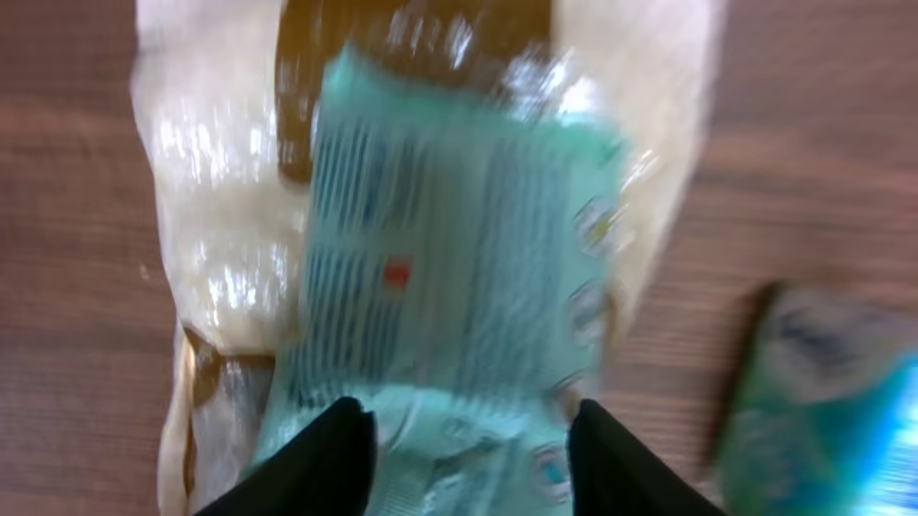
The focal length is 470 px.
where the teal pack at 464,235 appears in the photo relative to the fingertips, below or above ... above
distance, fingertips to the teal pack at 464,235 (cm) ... 4.6
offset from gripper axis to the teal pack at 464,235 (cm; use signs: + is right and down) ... 0.2, -2.5
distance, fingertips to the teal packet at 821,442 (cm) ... 8.4
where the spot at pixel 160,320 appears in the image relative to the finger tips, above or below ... above
